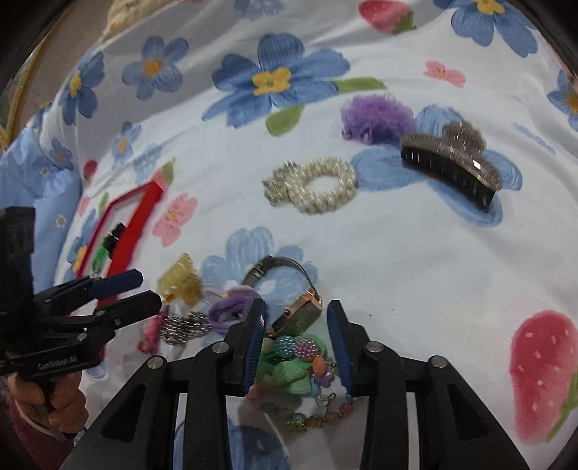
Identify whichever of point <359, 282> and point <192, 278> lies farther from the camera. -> point <192, 278>
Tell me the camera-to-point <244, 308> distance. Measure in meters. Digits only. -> 0.141
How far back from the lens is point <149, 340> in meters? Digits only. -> 0.163
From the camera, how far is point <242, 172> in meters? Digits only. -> 0.238
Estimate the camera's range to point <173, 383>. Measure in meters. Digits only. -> 0.063
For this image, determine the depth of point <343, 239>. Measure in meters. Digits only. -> 0.157
